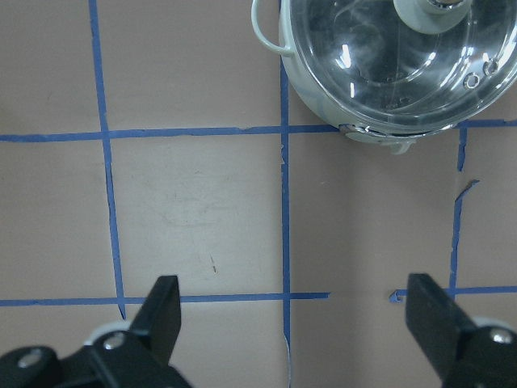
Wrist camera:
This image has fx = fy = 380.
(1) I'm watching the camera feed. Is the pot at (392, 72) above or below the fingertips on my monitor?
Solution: Above.
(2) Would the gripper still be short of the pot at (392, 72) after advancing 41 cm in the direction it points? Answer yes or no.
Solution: No.
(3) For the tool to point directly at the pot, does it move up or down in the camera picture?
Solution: Up.
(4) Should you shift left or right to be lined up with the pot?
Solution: Right.
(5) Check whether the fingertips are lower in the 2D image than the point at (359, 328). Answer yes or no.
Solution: No.
